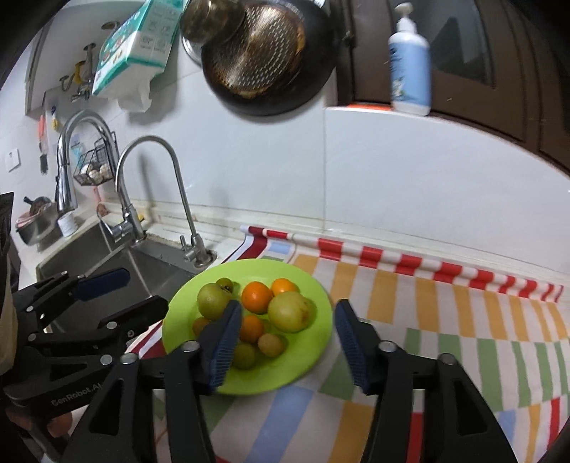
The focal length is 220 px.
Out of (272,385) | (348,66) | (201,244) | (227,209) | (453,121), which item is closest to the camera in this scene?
(272,385)

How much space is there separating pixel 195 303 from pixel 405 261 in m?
0.32

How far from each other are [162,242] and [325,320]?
444 mm

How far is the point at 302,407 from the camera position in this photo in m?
0.17

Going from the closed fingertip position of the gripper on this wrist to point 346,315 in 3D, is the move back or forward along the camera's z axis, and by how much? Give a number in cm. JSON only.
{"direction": "back", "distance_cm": 2.9}

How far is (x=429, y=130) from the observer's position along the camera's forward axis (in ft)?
0.73

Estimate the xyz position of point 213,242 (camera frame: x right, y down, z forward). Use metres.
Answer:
(-0.160, -0.007, 0.451)

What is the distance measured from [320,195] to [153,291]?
1.156 ft

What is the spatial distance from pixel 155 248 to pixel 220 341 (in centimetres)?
49.1

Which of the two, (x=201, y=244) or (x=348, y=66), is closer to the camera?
(x=348, y=66)

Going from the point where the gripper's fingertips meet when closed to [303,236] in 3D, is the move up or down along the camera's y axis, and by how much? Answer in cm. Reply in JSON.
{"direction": "up", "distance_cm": 5.1}

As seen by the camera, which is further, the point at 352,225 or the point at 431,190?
the point at 352,225

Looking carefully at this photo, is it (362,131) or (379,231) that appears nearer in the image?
(362,131)

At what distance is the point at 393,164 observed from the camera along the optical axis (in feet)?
0.89

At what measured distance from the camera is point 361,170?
0.30m

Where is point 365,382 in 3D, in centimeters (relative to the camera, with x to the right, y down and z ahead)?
(2.8, 4.9, 6.4)

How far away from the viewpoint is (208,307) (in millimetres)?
245

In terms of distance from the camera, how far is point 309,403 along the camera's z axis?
0.18m

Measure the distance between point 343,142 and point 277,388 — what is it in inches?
12.73

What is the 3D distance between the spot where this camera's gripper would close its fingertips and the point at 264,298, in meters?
0.14

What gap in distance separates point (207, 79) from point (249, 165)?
0.18 meters

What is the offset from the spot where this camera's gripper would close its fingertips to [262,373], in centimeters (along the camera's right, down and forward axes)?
(-2.8, 9.5, 6.9)

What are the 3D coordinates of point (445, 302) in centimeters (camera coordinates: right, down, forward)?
(24.1, 8.7, 26.5)

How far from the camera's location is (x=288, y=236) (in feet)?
1.24

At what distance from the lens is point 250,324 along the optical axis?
0.760ft

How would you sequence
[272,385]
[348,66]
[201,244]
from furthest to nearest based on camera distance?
[201,244] → [348,66] → [272,385]

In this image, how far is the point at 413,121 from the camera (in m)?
0.23
